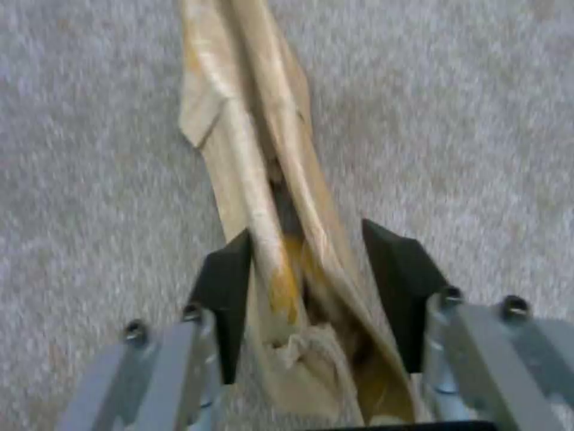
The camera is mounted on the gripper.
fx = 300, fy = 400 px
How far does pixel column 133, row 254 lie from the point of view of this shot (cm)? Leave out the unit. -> 15.3
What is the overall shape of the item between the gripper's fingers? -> It is long and narrow, with creased, folded edges.
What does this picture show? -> A gripper with two dark-tipped fingers is positioned around a crumpled tan, paper-like item with orange-yellow stains on a speckled greyish surface.
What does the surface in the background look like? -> It is a speckled, greyish surface that looks like carpet.
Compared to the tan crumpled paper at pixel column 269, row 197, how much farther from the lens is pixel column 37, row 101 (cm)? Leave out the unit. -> 2.9
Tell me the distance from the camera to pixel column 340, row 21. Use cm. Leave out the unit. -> 21.2
